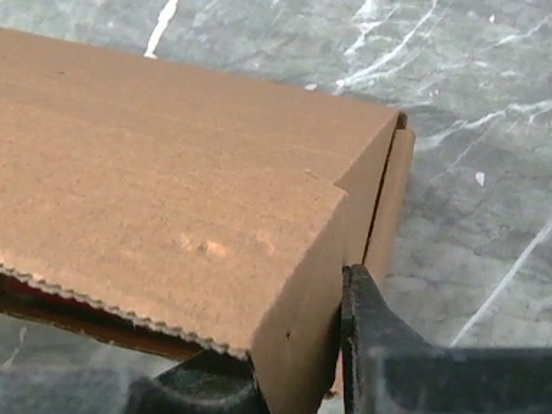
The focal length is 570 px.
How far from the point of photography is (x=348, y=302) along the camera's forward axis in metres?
0.11

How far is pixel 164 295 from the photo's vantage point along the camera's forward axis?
0.08 metres

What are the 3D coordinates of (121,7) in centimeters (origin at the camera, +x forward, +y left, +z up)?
(28.4, 7.4, 9.6)

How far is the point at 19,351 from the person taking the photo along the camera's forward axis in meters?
0.25

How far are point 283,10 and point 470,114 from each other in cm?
10.0

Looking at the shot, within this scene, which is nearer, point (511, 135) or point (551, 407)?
point (551, 407)

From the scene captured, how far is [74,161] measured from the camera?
11.0 cm

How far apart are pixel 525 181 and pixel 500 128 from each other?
0.03 metres

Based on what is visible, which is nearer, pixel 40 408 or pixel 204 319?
pixel 40 408

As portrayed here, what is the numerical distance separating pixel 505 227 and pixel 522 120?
4.8 cm

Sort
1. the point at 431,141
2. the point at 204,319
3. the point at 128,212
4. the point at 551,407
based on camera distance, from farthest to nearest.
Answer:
the point at 431,141
the point at 128,212
the point at 204,319
the point at 551,407

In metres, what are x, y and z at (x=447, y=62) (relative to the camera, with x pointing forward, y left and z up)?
(0.242, -0.076, 0.064)

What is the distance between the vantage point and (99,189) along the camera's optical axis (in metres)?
0.10

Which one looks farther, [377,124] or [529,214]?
[529,214]

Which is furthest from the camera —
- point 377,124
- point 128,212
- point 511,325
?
point 511,325

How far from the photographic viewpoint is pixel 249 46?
26.4cm

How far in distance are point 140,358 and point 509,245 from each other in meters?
0.16

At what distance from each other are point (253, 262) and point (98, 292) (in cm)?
2.2

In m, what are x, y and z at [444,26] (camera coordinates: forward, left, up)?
(0.247, -0.076, 0.082)

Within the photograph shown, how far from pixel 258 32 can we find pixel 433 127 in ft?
0.31

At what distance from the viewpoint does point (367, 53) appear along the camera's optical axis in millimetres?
251

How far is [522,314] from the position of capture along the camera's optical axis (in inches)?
8.28

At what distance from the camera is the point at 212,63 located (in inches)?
10.46
